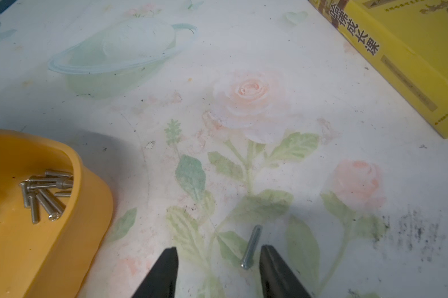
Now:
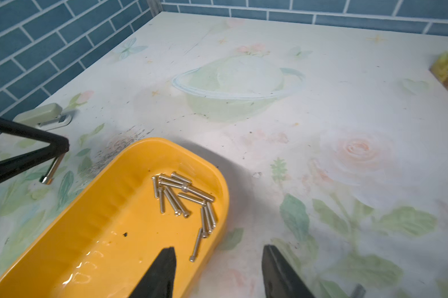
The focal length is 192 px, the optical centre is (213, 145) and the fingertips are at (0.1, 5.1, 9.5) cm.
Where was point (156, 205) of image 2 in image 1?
[28, 216]
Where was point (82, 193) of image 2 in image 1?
out of view
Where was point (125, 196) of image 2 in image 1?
out of view
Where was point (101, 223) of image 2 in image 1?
out of view
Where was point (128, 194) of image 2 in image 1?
out of view
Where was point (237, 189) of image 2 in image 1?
[129, 166]
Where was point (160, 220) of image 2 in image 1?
[34, 232]
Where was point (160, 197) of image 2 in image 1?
[32, 204]
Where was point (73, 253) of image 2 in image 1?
out of view
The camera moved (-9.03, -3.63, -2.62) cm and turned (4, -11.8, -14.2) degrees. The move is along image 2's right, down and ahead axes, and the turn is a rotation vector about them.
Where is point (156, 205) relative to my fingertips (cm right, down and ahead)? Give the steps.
Match in image 1: (28, 216)
Lens distortion: small
Corrected for the turn = (28, 216) rotated by (-4, 11.8, 14.2) degrees = (79, 182)
Parallax in x = 79 - 156 = -77 px
Pixels from centre = 79 - 213 = -134 px
Depth = (focal length · move right - pixels from centre · move ahead) / parallax = (192 · (-9.03) - (-134) · (-2.62)) / (-77) = (-1733.76 - 351.08) / (-77) = -2084.84 / (-77) = 27.1 cm
Right of the camera ≈ -8.1 cm
Down from the camera ≈ 7.9 cm
From the fingertips = (right, down, depth) - fingertips = (-8.1, 7.9, 27.1) - (0.1, 5.1, 9.5) = (-8.2, 2.8, 17.6) cm
Would closing now pinch that exact spot? no
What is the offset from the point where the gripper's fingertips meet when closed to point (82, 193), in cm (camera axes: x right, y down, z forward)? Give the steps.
Match in image 1: out of view, so can't triangulate
Estimated depth ≈ 23.0 cm
Right of the camera ≈ -15.8 cm
Down from the camera ≈ 5.5 cm
From the fingertips = (right, down, depth) - fingertips = (-15.8, 5.5, 23.0) - (0.1, 5.1, 9.5) = (-15.9, 0.4, 13.5) cm
Would closing now pinch that exact spot? no
